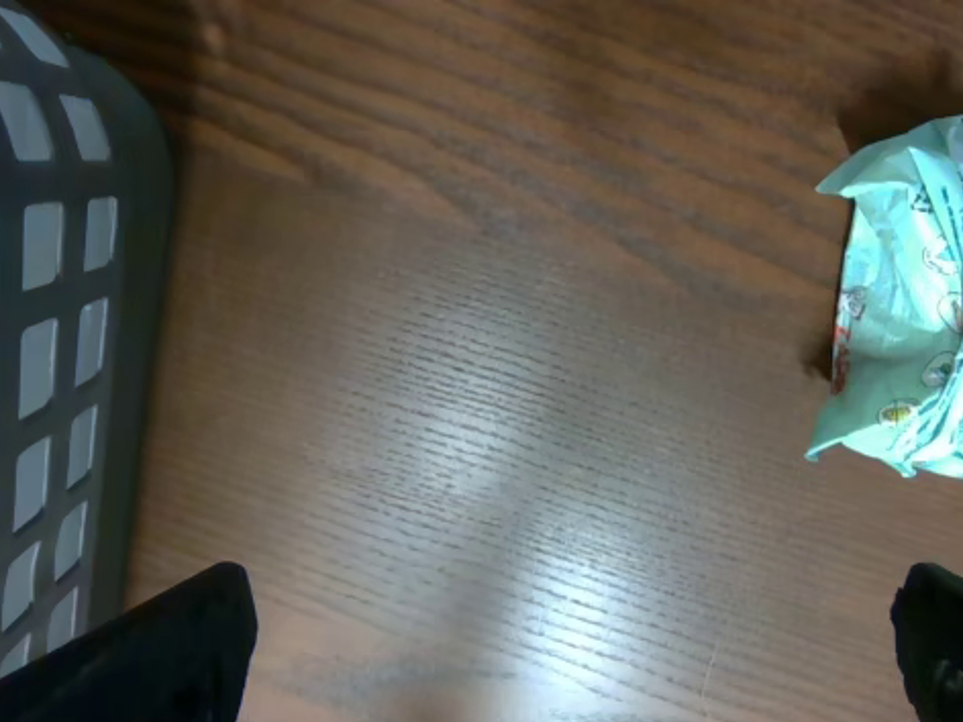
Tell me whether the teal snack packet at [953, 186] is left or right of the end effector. right
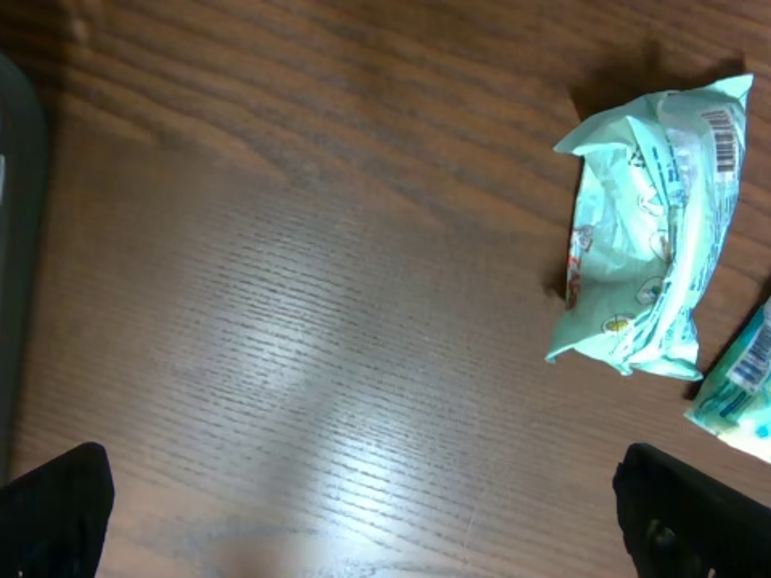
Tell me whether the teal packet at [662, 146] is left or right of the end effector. right
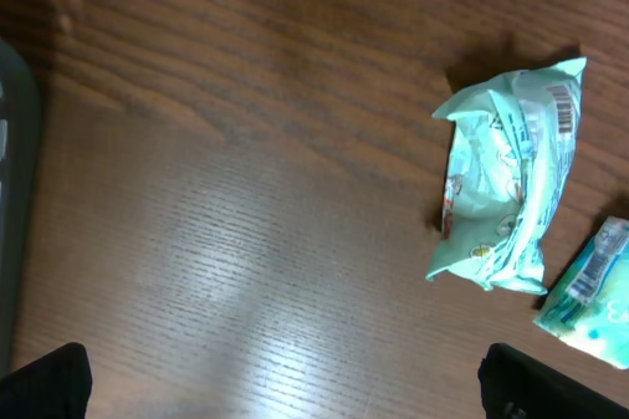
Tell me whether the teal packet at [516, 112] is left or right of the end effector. right
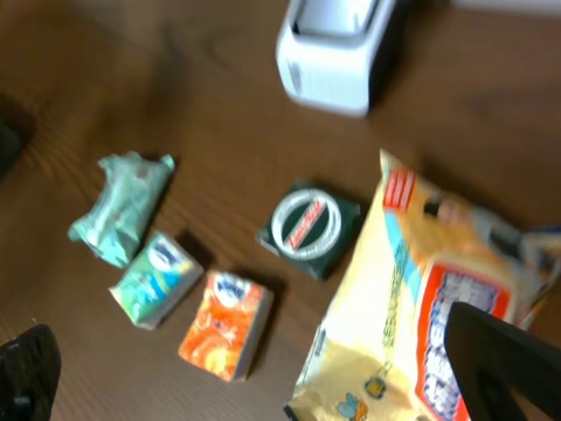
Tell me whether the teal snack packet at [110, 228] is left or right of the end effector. left
